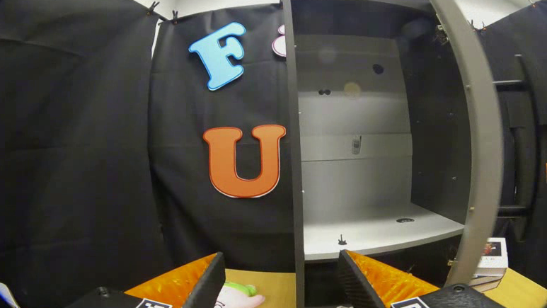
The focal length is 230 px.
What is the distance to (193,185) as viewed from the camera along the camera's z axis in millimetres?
839

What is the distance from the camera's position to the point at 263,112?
0.846 m

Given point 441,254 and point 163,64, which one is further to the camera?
point 163,64

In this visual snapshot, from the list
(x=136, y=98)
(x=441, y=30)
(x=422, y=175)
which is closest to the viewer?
(x=441, y=30)

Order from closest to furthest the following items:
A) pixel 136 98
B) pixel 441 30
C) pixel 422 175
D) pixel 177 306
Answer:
1. pixel 177 306
2. pixel 441 30
3. pixel 422 175
4. pixel 136 98

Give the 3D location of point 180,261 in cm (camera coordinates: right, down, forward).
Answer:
(-41.8, 53.2, 83.2)

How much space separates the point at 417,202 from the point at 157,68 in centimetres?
118.7

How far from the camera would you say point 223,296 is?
1.547 feet

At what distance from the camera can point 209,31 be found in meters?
0.916

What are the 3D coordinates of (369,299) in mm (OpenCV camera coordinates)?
(46, 81, 82)

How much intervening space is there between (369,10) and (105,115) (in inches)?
35.66

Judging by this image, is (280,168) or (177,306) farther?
(280,168)

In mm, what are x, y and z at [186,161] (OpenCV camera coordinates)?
(-345, 31, 850)

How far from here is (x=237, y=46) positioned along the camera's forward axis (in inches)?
35.47

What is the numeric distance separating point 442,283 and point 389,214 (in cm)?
24.8

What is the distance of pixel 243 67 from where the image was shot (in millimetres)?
885

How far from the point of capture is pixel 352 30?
0.539 m

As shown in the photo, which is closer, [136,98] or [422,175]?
[422,175]

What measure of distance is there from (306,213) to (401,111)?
429 mm

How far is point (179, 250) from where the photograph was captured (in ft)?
2.736

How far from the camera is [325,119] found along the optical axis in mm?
589

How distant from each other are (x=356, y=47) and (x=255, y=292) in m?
0.926

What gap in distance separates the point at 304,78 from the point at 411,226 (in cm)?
50.0
